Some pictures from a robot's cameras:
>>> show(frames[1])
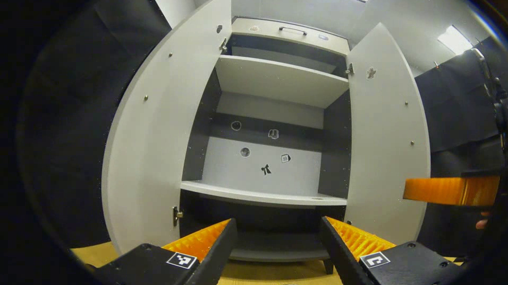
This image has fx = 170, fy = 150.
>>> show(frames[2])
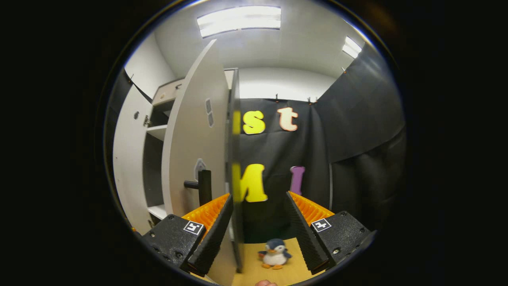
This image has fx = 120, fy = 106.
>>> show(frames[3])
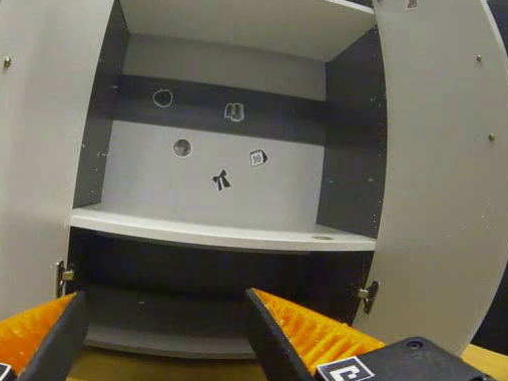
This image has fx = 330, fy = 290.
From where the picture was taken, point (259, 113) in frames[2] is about 83.2 cm away.
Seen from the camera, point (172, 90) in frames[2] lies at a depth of 45.6 cm.
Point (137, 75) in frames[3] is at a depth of 62.3 cm.
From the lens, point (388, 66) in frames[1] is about 29.9 cm away.
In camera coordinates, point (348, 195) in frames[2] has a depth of 58.2 cm.
